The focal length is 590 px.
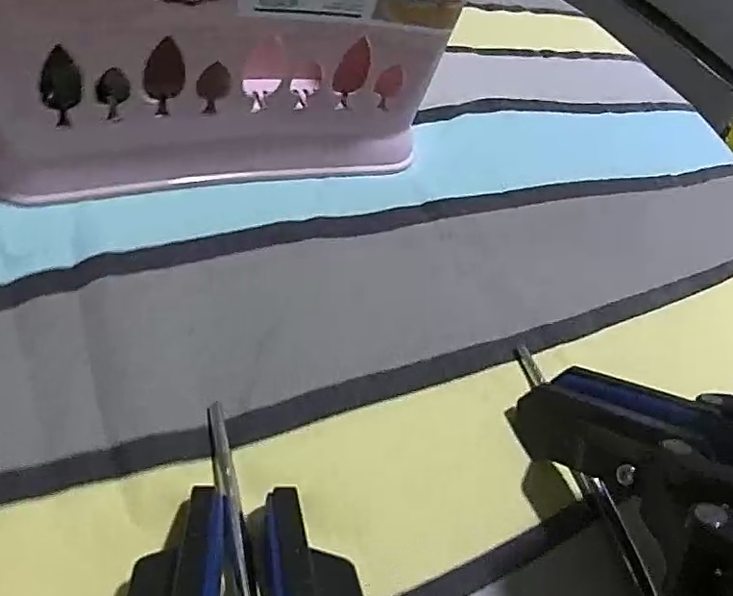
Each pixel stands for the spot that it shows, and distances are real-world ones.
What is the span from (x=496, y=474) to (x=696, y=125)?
11.40 inches

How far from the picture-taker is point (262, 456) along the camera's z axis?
0.13 metres

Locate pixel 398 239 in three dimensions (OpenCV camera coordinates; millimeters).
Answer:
(10, -18, 181)

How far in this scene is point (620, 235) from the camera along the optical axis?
223 millimetres

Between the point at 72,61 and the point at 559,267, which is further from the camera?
the point at 559,267

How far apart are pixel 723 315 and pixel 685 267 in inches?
1.05

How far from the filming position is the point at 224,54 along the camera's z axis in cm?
14.5

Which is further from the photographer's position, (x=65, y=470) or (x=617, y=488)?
(x=617, y=488)

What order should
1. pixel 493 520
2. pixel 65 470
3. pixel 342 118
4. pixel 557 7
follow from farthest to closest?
pixel 557 7, pixel 342 118, pixel 493 520, pixel 65 470

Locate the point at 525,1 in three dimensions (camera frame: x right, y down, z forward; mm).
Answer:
(117, -201, 359)

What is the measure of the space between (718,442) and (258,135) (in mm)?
153

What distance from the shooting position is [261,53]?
149mm

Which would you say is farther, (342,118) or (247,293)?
(342,118)

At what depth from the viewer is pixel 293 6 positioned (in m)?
0.14

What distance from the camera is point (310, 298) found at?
0.16 meters

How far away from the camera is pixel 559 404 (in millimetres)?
144

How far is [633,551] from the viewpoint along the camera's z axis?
14.2 cm

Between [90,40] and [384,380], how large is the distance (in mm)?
113

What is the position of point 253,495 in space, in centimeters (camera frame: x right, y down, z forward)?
(-2.4, 4.2, 12.1)

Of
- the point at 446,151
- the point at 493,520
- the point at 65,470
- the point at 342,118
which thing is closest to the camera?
the point at 65,470

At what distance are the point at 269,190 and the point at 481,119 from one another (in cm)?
10.9

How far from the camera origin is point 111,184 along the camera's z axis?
0.16 m

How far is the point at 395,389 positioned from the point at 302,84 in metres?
0.09
